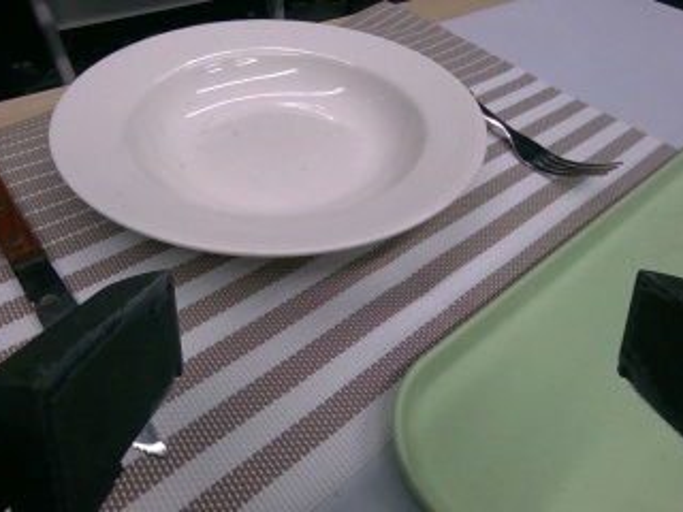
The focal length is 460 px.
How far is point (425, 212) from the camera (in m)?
0.19
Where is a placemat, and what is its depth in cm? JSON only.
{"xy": [310, 329], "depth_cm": 18.6}
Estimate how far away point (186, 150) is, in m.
0.25
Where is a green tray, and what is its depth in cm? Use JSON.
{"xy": [530, 434], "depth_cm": 16.1}
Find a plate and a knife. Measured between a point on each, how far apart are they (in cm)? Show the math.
Plate: pixel (265, 137), depth ≈ 26.0 cm
Knife: pixel (48, 295), depth ≈ 18.3 cm
Difference in the image plane ≈ 10.9 cm
Depth difference = 26.0 - 18.3 = 7.7 cm
Distance = √(difference in the image plane² + depth difference²) = √(10.9² + 7.7²) = 13.3 cm
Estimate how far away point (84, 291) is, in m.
0.19
